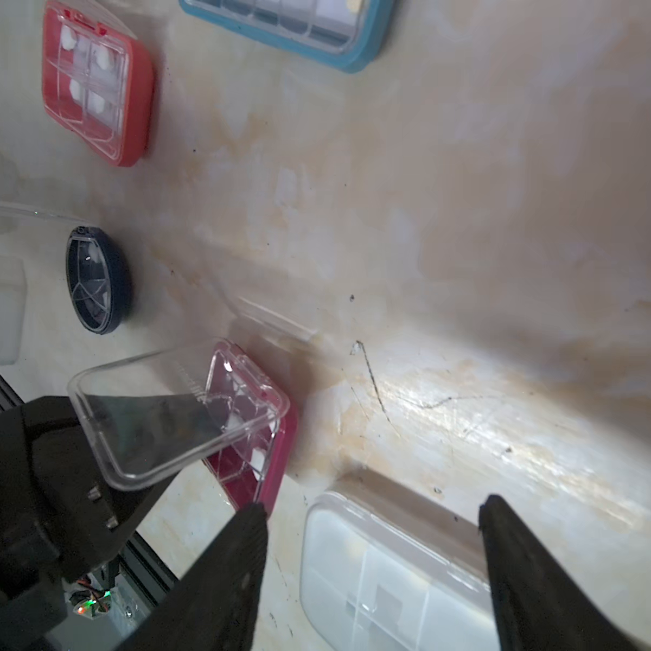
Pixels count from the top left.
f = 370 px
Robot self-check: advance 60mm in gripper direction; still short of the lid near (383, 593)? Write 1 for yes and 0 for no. 0
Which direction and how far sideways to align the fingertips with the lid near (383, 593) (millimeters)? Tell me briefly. Probably 3mm right.
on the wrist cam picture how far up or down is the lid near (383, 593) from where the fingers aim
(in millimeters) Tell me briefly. Roughly 75mm down.
